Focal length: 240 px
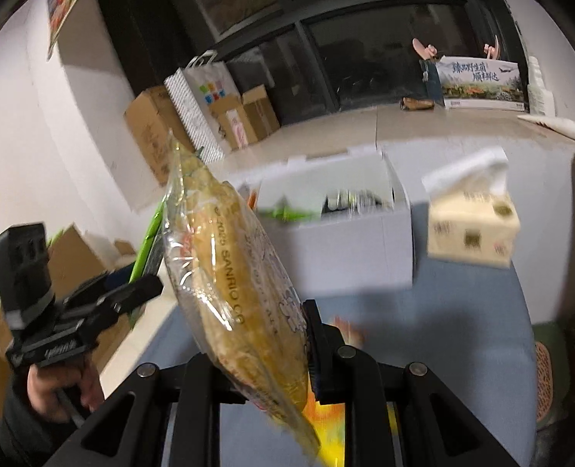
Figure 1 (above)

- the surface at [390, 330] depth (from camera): 23.8 centimeters
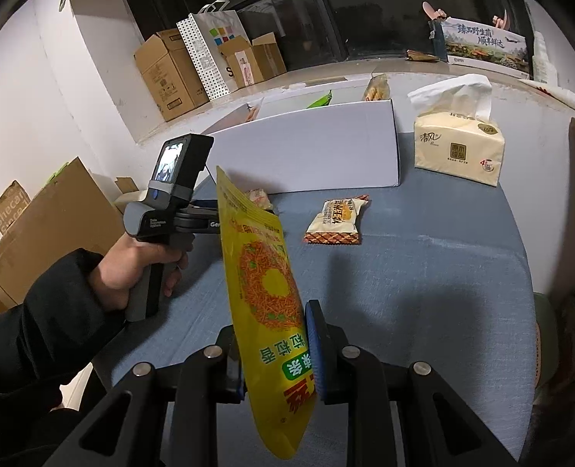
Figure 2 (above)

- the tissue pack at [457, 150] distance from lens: 24.2 centimeters
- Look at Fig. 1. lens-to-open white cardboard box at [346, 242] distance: 25.9 centimeters
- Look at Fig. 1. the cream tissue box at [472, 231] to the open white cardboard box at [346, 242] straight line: 17.2 centimeters
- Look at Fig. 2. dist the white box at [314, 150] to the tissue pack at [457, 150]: 19.8 centimeters
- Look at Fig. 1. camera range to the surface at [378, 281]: 28.4 centimeters
